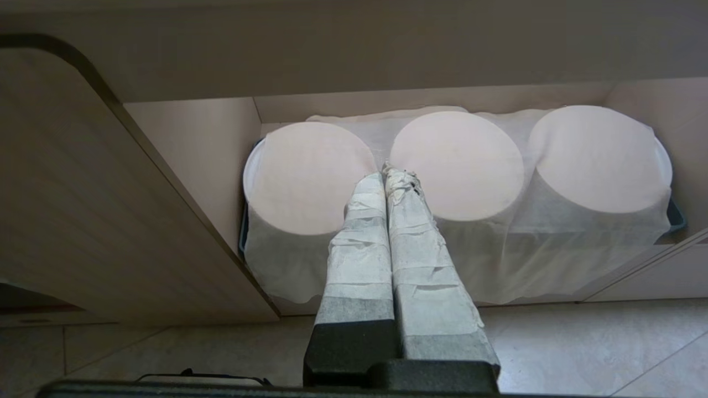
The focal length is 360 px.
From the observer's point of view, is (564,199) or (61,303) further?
(61,303)

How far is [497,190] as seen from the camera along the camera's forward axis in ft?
1.962

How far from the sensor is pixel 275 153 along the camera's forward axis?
64.5 centimetres

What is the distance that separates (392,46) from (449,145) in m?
0.410

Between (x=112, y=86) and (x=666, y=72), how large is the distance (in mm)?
466

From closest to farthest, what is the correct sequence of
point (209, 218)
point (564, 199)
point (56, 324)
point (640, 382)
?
point (209, 218) < point (564, 199) < point (640, 382) < point (56, 324)

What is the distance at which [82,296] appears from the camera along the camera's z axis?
676 millimetres

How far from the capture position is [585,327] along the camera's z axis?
0.911 metres

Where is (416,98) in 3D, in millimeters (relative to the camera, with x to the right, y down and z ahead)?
(125, -210, 730)

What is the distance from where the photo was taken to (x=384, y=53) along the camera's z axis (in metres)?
0.271

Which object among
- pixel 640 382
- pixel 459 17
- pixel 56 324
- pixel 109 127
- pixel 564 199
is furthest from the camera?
pixel 56 324

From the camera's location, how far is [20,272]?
1.798 feet

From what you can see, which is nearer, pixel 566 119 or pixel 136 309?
pixel 566 119

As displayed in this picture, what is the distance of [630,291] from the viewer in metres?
0.850

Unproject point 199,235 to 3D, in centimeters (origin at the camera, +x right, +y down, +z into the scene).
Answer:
(-21.2, 4.6, 48.5)

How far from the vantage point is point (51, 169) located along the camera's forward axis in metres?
0.346

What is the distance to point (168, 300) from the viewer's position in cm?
71.7

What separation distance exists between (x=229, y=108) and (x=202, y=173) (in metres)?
0.166

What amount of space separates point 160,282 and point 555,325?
922 mm

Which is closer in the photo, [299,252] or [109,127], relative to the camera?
[109,127]

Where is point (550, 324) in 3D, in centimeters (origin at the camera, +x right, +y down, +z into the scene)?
(50.0, 31.8, 91.2)

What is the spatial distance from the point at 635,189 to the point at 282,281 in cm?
63.6

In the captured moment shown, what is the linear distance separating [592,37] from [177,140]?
409 mm
